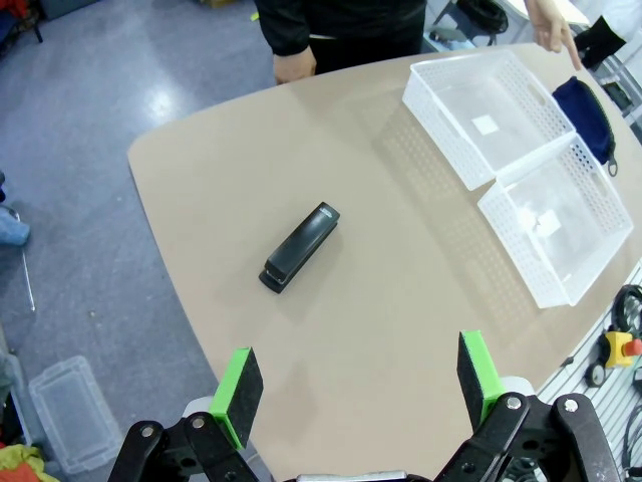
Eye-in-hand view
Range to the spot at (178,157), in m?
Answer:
0.465 m
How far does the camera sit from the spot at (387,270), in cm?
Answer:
46.3 cm
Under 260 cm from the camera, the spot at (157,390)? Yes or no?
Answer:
yes
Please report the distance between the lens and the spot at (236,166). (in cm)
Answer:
47.5 cm
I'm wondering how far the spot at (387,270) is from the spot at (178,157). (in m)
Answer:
0.322 m
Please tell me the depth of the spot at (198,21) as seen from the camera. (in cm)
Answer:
182.7 cm
